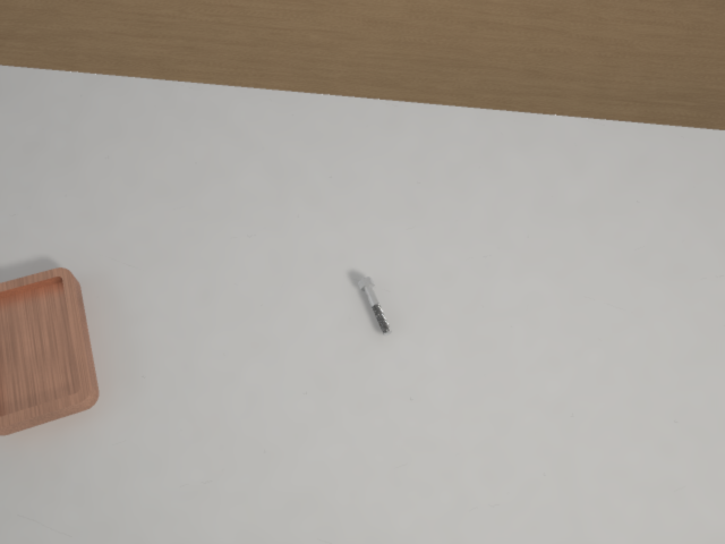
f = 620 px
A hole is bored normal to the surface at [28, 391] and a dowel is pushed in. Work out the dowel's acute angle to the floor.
90°
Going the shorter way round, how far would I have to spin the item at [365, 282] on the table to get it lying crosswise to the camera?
69°
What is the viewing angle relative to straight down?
28°
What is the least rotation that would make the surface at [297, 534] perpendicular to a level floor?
90°
